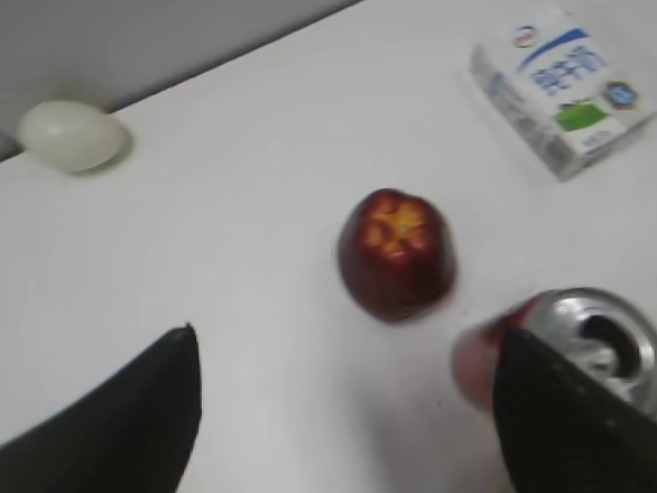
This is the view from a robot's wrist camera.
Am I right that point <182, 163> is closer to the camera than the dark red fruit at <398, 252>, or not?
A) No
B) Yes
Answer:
A)
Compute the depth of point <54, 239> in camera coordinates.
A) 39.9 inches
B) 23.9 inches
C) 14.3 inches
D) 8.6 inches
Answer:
C)
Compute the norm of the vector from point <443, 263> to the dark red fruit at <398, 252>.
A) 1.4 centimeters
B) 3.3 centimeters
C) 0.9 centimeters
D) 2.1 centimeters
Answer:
B)
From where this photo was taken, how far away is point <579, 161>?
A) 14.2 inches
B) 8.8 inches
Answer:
A)
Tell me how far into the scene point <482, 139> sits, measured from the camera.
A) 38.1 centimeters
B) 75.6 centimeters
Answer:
A)
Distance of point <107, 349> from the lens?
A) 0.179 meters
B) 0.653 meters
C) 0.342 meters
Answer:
C)
